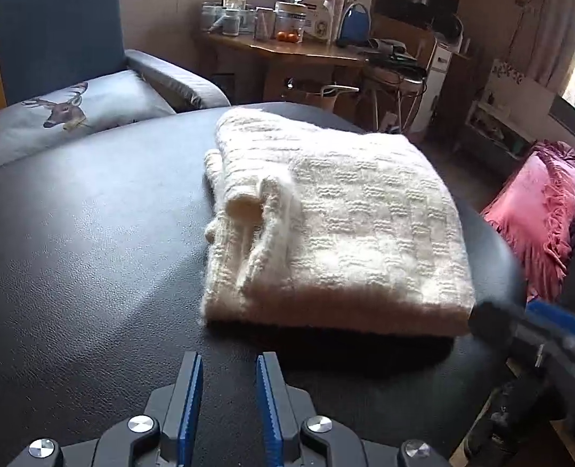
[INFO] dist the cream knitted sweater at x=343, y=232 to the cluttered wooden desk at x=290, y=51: 37 inches
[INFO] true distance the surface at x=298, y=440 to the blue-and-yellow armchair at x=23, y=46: 40 inches
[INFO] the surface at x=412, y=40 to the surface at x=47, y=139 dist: 76 inches
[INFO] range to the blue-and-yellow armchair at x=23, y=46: 22 inches
